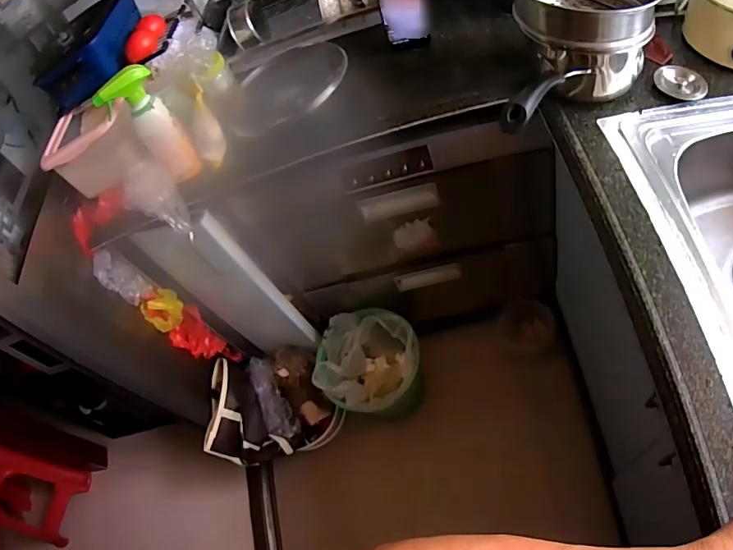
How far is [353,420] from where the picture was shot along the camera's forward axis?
1323mm

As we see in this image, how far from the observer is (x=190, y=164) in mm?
820

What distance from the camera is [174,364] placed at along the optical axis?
3.779 ft

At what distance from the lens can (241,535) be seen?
1.296 m

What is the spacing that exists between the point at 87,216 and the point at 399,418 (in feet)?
2.982

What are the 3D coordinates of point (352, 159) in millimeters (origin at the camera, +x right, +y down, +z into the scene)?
(-27, -192, 833)

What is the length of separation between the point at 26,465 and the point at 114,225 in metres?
1.449

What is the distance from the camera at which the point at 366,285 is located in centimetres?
122.7

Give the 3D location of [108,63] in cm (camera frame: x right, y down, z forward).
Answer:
(-47.8, -37.7, 76.4)

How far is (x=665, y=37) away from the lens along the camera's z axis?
2.281 feet

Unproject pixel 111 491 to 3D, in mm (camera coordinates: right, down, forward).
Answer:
(-946, 719, 1507)

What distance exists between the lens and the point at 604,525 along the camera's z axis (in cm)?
101.7

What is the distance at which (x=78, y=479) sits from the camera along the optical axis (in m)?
1.534

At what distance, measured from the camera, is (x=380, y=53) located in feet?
2.706
